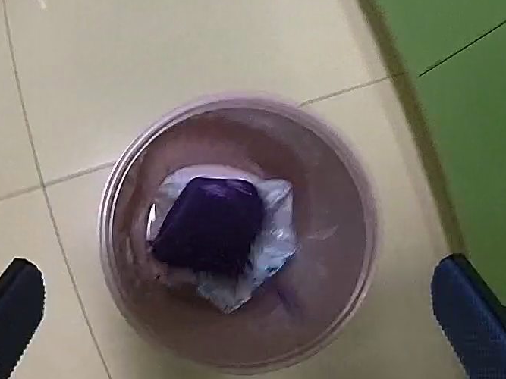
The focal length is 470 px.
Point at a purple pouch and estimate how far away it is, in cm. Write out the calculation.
Pixel: (211, 227)
Edges: (170, 208), (254, 241)
Size in pixels = sqrt((254 - 170)^2 + (241 - 208)^2) = 90 px
Real size: about 8.8 cm
Distance from the camera = focal length * real size / size in pixels = 470 * 8.8 / 90 = 46.0 cm
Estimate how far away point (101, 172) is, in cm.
52.5
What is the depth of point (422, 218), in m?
0.573
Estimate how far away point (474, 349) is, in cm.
8.3
